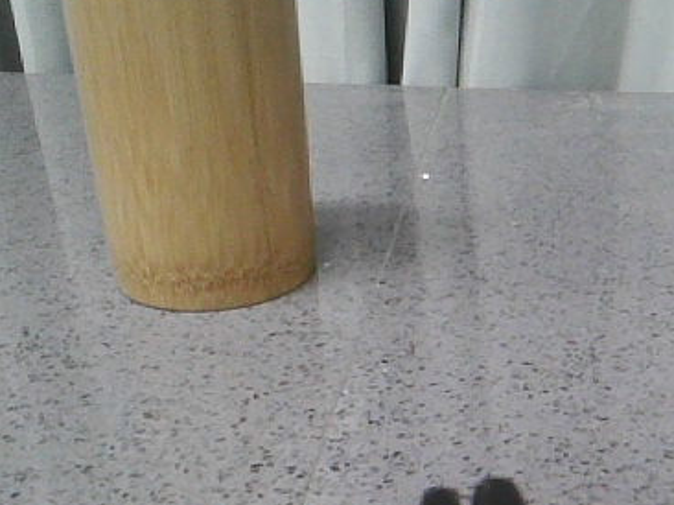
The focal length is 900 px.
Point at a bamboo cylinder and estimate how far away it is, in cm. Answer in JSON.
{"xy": [192, 113], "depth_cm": 30.4}
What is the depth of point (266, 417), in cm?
27.9
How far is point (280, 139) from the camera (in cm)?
32.5
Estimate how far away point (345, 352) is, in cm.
31.5
